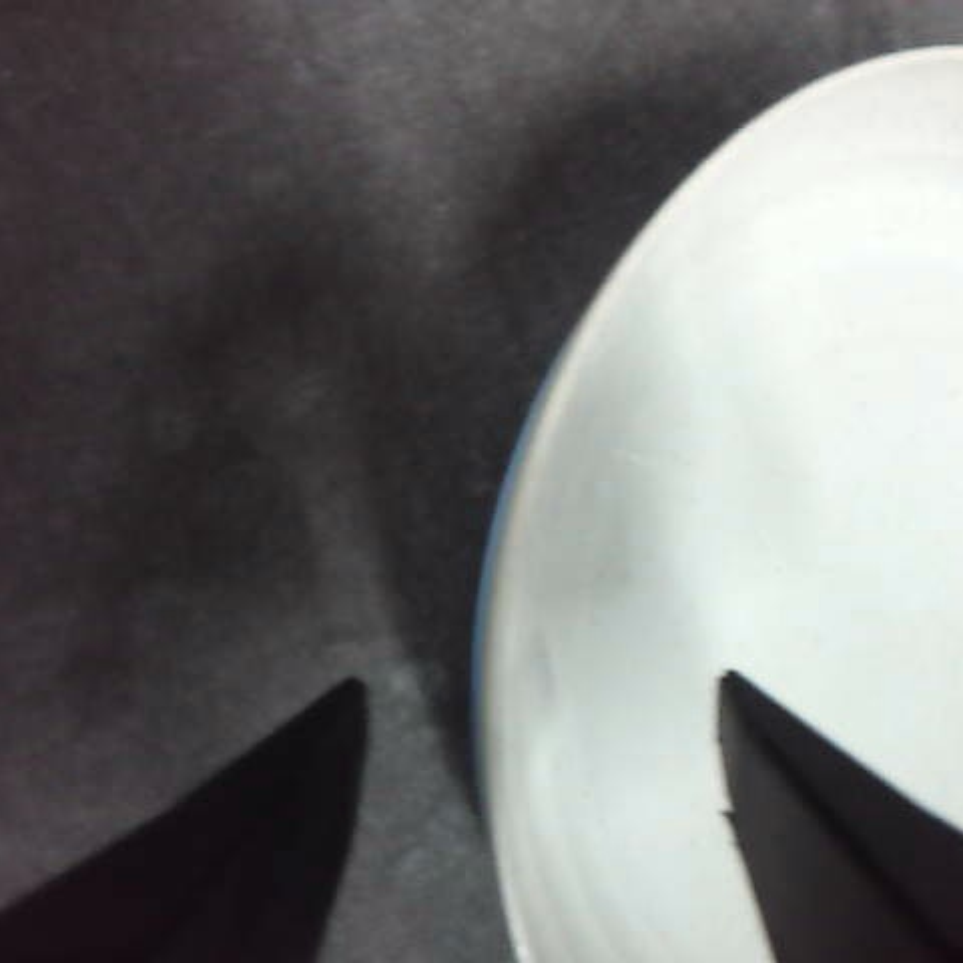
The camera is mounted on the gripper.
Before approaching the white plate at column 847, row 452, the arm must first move 0.06 m right and 0.01 m up.
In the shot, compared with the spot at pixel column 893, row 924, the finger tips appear higher.
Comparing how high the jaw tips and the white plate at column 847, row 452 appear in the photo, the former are lower.
